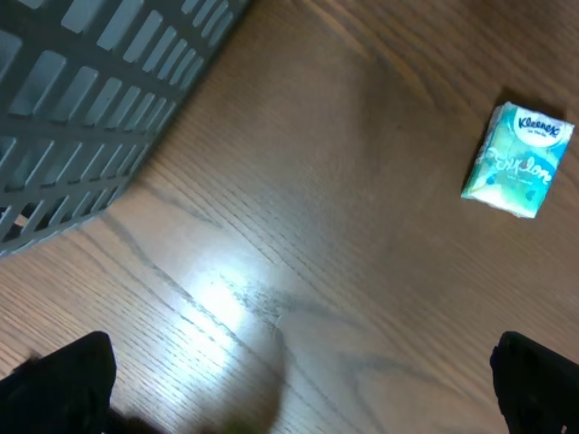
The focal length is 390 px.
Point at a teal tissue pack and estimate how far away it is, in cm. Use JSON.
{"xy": [528, 136], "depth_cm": 28.0}
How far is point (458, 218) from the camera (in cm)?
31.9
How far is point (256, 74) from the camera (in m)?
0.318
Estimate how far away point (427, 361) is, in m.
0.333
